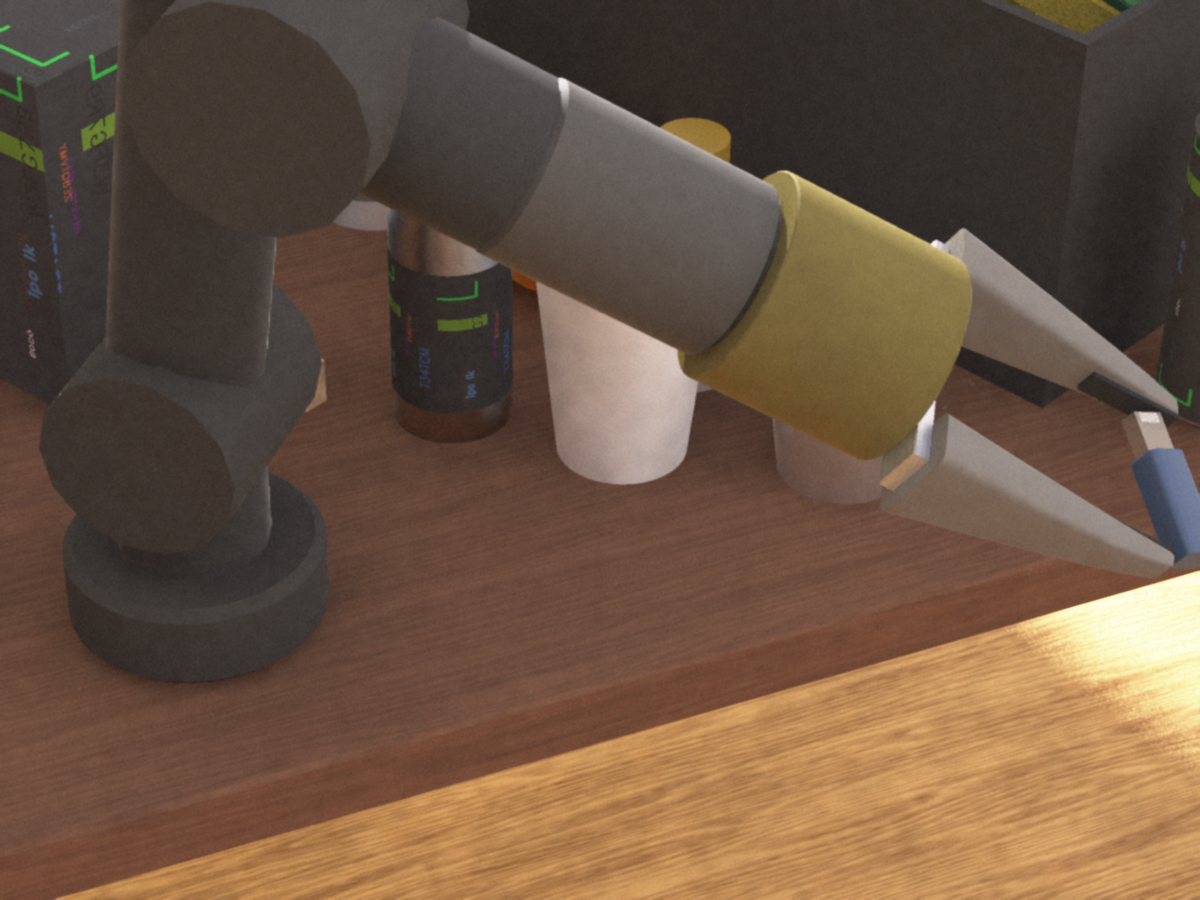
Prompt: The bottle at pixel (448, 335): less than 20 in from camera? Reply YES or NO.
Response: NO

Prompt: What's the distance to the plug at pixel (1165, 487) from the camera position?
Response: 37.6 in

Prompt: Which is closer to where the photo was taken from, pixel (882, 335) or pixel (500, 557)?
Response: pixel (882, 335)

Prompt: Compared to pixel (270, 18), how much farther from the lens is pixel (1135, 858)?
Response: 45.0 in

Prompt: What's the range from the camera to pixel (604, 467)?
Response: 46.8 in

Prompt: Estimate depth: pixel (1169, 250).
Response: 49.8 in

